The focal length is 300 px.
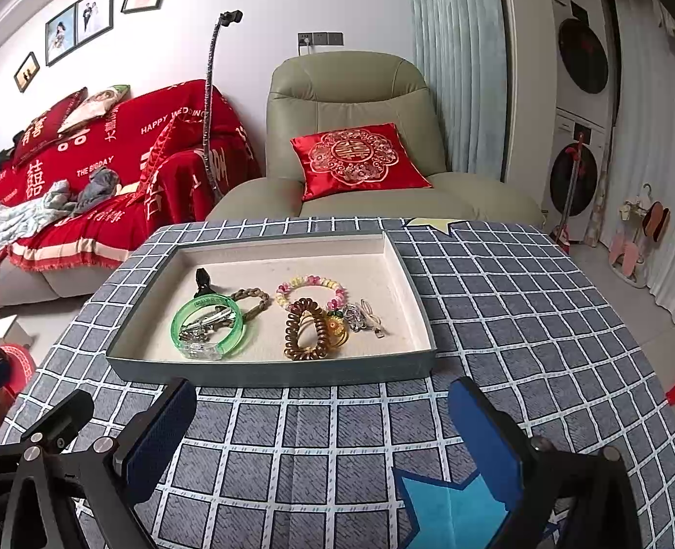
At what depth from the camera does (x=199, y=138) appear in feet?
3.38

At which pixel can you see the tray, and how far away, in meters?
[271,374], 0.214 meters

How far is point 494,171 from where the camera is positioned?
1065mm

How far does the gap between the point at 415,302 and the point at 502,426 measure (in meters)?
0.20

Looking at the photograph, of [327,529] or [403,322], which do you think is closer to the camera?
[327,529]

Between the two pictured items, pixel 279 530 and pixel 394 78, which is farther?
pixel 394 78

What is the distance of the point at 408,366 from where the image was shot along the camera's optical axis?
8.65 inches

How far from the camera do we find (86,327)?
0.919 feet

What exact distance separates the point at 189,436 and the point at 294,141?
1.12 m

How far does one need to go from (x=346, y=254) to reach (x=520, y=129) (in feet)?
3.58

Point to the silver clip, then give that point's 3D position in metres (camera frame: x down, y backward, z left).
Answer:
(368,321), at (0.045, -0.289, -0.030)

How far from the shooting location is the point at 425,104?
1161mm

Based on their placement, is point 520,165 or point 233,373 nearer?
point 233,373

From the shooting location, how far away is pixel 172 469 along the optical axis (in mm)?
158

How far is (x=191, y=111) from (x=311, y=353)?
153.2 centimetres

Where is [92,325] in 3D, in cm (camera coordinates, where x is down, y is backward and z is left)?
(5.9, -28.5, 31.4)

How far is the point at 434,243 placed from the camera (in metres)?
0.43

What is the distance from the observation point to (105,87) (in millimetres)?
1216

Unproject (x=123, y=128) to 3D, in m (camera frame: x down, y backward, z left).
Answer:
(-0.840, -1.191, 1.155)
